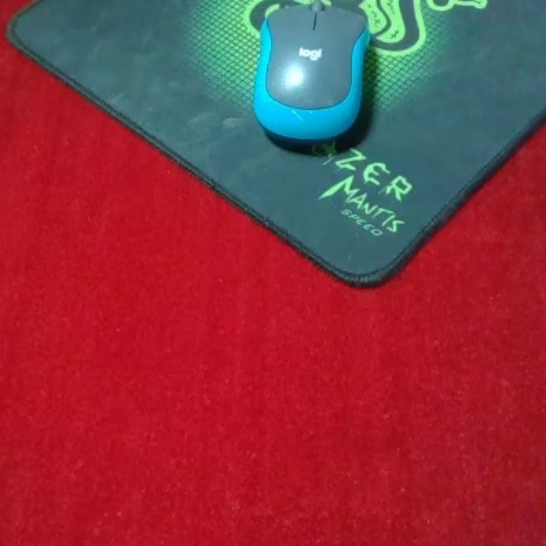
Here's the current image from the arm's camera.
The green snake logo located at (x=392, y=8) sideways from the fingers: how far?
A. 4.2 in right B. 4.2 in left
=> A.
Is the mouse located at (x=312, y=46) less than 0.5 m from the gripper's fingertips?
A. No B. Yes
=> B.
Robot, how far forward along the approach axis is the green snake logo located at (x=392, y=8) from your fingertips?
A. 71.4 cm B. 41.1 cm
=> B.
